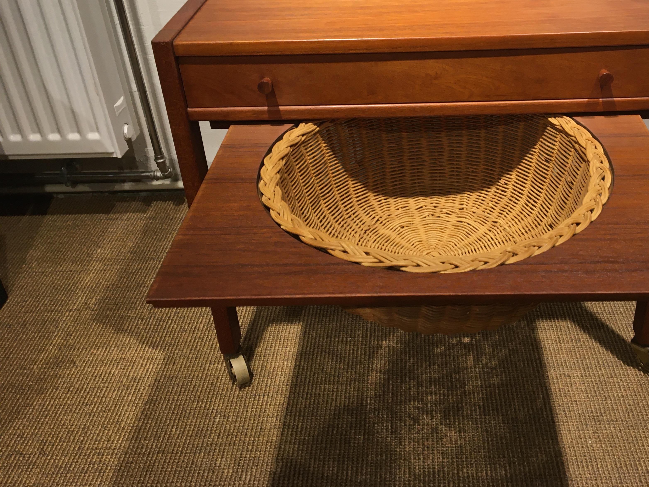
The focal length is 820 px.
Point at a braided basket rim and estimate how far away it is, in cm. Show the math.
Pixel: (441, 261)
Edges: (268, 211), (601, 209)
Size in the image = sqrt((601 - 268)^2 + (211 - 209)^2) = 333 px
Physical size ≈ 31.1 cm
Depth = focal length * physical size / size in the image = 820 * 31.1 / 333 = 76.6 cm
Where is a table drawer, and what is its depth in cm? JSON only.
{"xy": [433, 78], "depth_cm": 90.3}
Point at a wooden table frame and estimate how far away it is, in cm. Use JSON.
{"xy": [638, 103], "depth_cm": 92.8}
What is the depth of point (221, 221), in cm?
77.4
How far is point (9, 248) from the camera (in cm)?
133.2
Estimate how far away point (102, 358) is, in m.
1.125
